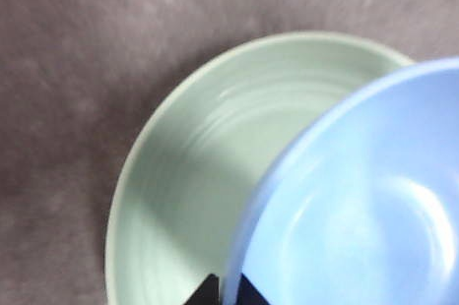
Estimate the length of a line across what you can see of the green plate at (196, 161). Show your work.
Actual size ≈ 15.0 cm
Opposite edges: (106, 286), (329, 33)
Size in pixels = √((329 - 106)² + (286 - 33)²) = 337 px
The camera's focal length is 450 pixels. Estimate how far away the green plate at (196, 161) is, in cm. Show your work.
Distance from the camera = focal length · actual size / size in pixels = 450 · 15.0 / 337 = 20.0 cm
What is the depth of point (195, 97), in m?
0.195
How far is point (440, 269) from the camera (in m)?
0.163
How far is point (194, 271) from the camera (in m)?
0.203
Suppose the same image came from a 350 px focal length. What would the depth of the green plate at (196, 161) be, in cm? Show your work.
Distance from the camera = focal length · actual size / size in pixels = 350 · 15.0 / 337 = 15.6 cm
